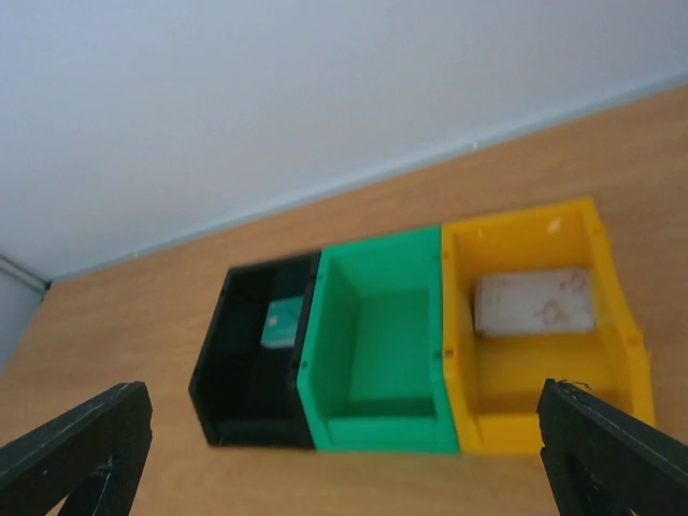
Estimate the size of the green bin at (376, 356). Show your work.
Real size ≈ 18.4 cm
Edges: (363, 240), (380, 450)
Size in pixels = √((380 − 363)² + (450 − 240)²) = 211 px
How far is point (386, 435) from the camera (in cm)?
32.7
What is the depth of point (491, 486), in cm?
31.0
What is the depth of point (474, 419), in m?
0.297
